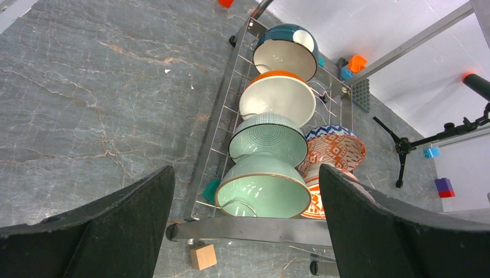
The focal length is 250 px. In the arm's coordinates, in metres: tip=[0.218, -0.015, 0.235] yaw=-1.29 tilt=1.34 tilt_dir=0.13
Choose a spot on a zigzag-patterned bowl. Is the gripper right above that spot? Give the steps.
Zigzag-patterned bowl: pixel (322, 130)
Where the gripper would land: (154, 214)
Error right in the picture ≈ 0.214 m
Error up in the picture ≈ 0.129 m
Picture right, in the arm's axes = (cos(yaw), sin(yaw)) = (cos(-1.29), sin(-1.29)) = (0.277, -0.961)
Picture up, in the arm's axes = (-sin(yaw), cos(yaw)) = (0.961, 0.277)
Move = error right × picture right + error up × picture up = 0.214 × (0.277, -0.961) + 0.129 × (0.961, 0.277) = (0.183, -0.170) m
Goal = tip + move = (0.218, -0.015) + (0.183, -0.170) = (0.401, -0.185) m
Length of the move = √(0.183² + (-0.170)²) = 0.250 m
Lined up (within 0.02 m)? 0.250 ≥ 0.02, so no
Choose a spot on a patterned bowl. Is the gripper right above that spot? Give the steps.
Patterned bowl: pixel (267, 132)
Where the gripper would land: (154, 214)
Error right in the picture ≈ 0.104 m
Error up in the picture ≈ 0.097 m
Picture right, in the arm's axes = (cos(yaw), sin(yaw)) = (cos(-1.29), sin(-1.29)) = (0.277, -0.961)
Picture up, in the arm's axes = (-sin(yaw), cos(yaw)) = (0.961, 0.277)
Move = error right × picture right + error up × picture up = 0.104 × (0.277, -0.961) + 0.097 × (0.961, 0.277) = (0.122, -0.073) m
Goal = tip + move = (0.218, -0.015) + (0.122, -0.073) = (0.340, -0.088) m
Length of the move = √(0.122² + (-0.073)²) = 0.142 m
Lined up (within 0.02 m)? 0.142 ≥ 0.02, so no
